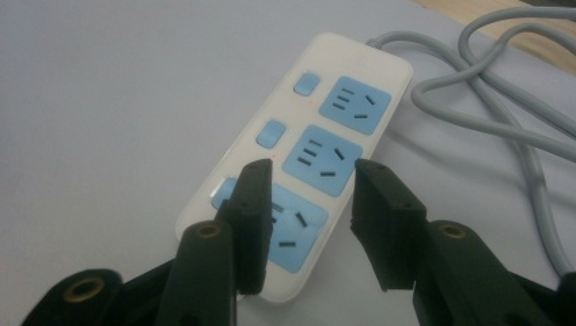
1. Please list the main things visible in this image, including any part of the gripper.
Power strip, grey cable, black gripper fingers
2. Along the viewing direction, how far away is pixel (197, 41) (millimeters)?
245mm.
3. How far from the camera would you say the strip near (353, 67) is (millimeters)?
189mm.
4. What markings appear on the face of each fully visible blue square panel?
Dark, narrow slots
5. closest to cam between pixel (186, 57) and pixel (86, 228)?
Pixel (86, 228).
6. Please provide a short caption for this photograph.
Gripper above a white and blue power strip
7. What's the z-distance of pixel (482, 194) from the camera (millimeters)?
181mm.
